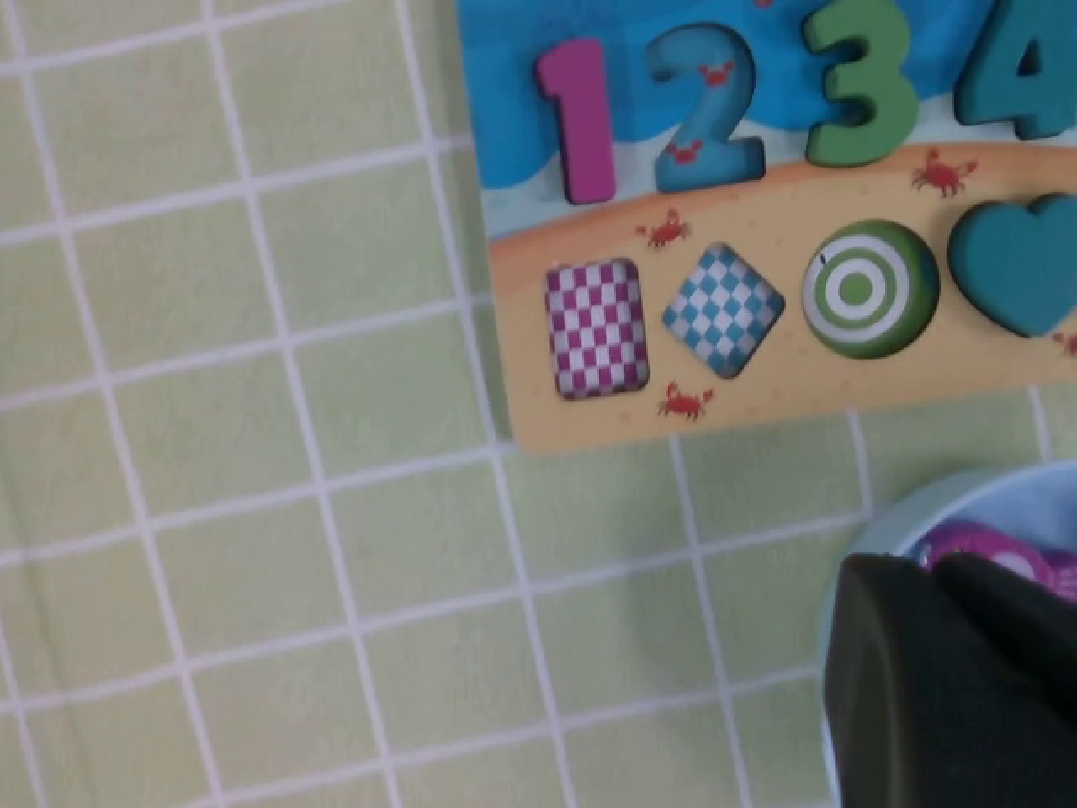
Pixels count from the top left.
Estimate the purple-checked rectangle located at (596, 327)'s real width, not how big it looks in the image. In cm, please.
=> Approximately 2.4 cm.
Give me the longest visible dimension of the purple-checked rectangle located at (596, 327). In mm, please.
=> Around 33 mm, longest side.
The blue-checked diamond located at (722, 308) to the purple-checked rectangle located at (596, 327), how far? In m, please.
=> Close to 0.032 m.
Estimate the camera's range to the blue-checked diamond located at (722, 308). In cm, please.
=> I'd say 25.4 cm.
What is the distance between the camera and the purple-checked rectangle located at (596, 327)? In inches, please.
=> The depth is 10.0 in.
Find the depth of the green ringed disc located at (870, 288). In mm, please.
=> Roughly 255 mm from the viewpoint.
